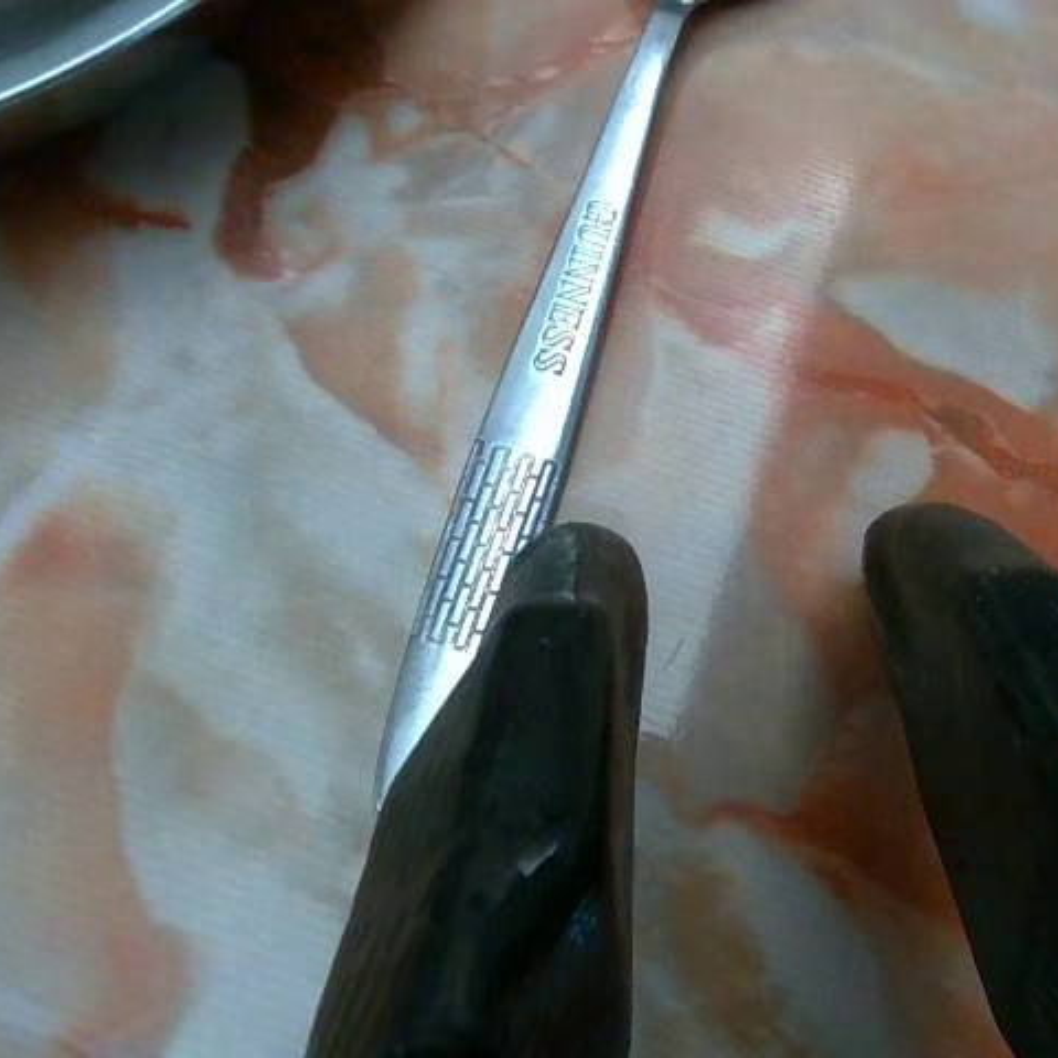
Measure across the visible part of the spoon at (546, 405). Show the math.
Actual size ~ 1.1 cm
Edges: (496, 389), (580, 417)
Apparent size = sqrt((580 - 496)**2 + (417 - 389)**2) = 89 px
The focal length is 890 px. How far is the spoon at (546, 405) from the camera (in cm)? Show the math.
Depth = focal length * actual size / apparent size = 890 * 1.1 / 89 = 11.0 cm
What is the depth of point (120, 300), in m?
0.121
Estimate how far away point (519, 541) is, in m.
0.109
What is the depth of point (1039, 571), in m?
0.073
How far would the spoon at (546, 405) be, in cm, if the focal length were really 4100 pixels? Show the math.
Depth = focal length * actual size / apparent size = 4100 * 1.1 / 89 = 50.7 cm
